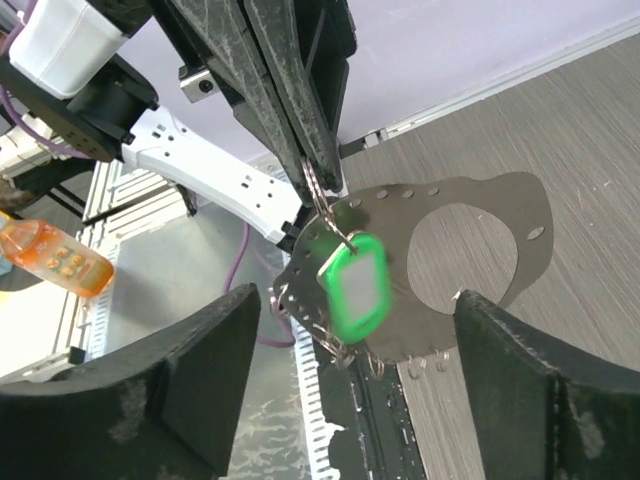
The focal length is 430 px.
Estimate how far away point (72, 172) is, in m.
1.33
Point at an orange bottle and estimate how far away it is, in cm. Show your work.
Location: (40, 249)
Edge pixels: (33, 273), (56, 228)
Apparent span = sqrt((56 - 33)**2 + (273 - 228)**2) = 51 px
True span ~ 7.9 cm
Depth = focal length * true span / apparent span = 430 * 7.9 / 51 = 66.6 cm
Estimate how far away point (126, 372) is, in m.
0.08
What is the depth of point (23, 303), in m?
1.43
